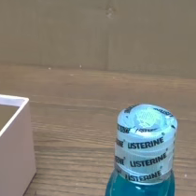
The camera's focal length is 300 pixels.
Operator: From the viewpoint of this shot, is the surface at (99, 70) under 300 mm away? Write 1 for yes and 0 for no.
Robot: 0
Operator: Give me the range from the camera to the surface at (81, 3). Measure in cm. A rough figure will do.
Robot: 58 cm
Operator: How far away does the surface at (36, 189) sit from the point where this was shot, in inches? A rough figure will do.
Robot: 14 in
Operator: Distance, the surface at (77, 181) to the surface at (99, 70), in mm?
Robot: 322 mm
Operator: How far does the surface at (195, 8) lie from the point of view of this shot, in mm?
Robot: 544 mm
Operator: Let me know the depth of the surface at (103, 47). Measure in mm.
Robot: 613 mm
